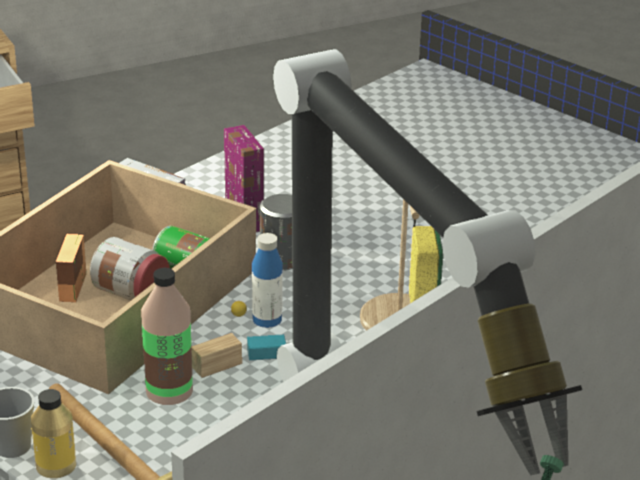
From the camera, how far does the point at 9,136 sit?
12.256 feet

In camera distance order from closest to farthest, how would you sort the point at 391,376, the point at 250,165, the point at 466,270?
the point at 466,270
the point at 391,376
the point at 250,165

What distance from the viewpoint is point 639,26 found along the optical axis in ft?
17.985

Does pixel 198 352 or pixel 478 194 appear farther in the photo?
pixel 478 194

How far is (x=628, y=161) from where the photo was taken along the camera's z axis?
2820 mm

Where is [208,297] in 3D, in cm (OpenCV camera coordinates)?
(-17.8, 9.2, 235.7)

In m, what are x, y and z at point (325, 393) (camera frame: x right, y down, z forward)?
(0.007, 0.191, 1.840)

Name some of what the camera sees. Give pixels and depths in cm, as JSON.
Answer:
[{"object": "bottle", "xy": [267, 283], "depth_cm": 228.7}]

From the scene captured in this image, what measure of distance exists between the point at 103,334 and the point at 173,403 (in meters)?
0.146

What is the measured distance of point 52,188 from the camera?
14.373 ft

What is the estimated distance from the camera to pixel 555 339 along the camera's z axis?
7.425 feet

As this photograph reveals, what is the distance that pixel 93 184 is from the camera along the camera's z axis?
250.3 centimetres

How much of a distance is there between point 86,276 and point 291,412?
74.6 cm

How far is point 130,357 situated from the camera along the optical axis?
2202 millimetres

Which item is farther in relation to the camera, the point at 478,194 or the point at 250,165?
the point at 478,194

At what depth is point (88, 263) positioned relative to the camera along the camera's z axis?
2.475m

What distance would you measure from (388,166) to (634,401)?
1068 mm

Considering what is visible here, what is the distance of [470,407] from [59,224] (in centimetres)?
76.8
